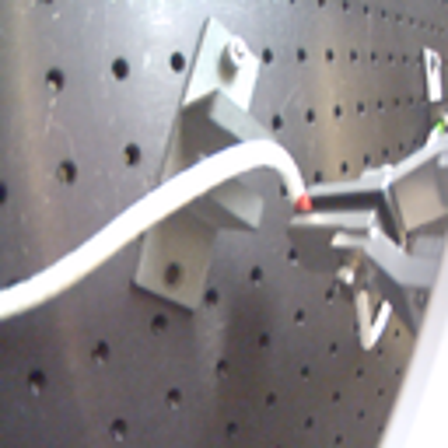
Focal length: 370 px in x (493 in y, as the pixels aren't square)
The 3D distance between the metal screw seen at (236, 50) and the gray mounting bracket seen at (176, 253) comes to 7 cm.
